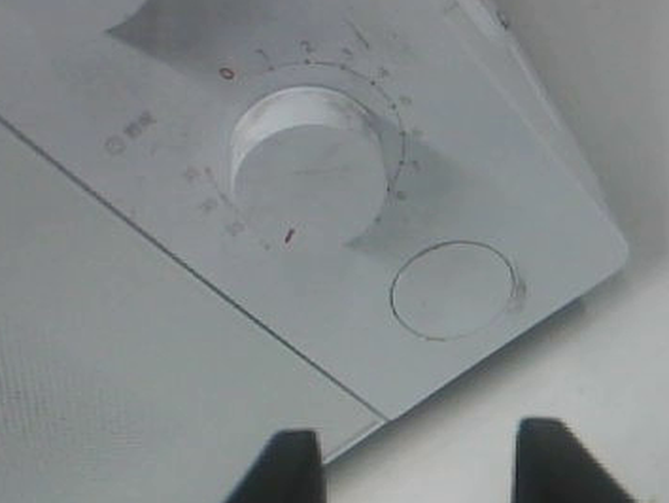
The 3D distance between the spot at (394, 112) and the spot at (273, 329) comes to 2.9 inches.
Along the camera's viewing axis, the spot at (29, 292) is 9.9 inches out.
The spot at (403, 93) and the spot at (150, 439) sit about 5.3 inches from each other.
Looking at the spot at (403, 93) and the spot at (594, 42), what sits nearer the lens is the spot at (403, 93).
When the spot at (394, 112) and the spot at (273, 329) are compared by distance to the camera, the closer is the spot at (394, 112).
